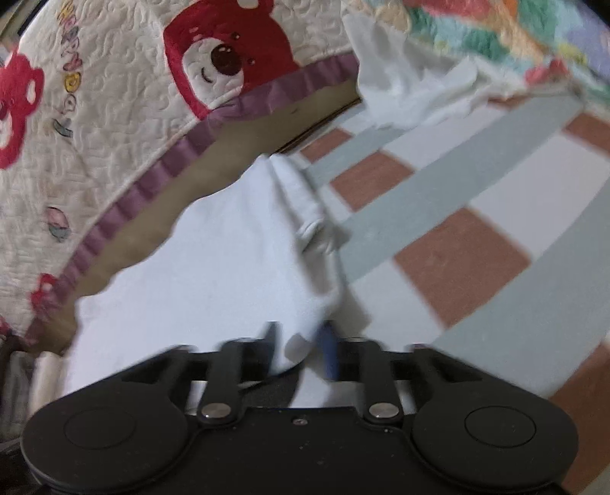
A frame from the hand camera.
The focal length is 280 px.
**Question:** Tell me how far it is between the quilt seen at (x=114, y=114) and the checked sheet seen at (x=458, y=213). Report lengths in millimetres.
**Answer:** 476 millimetres

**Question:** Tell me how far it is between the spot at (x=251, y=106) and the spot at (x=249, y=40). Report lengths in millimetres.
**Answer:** 105 millimetres

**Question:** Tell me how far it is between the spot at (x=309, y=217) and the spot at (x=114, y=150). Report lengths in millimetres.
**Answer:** 378 millimetres

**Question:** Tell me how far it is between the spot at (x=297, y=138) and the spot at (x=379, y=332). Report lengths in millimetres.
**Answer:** 366 millimetres

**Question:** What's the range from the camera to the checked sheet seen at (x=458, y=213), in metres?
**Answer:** 0.177 metres

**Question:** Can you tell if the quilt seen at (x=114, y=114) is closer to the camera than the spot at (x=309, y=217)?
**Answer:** No

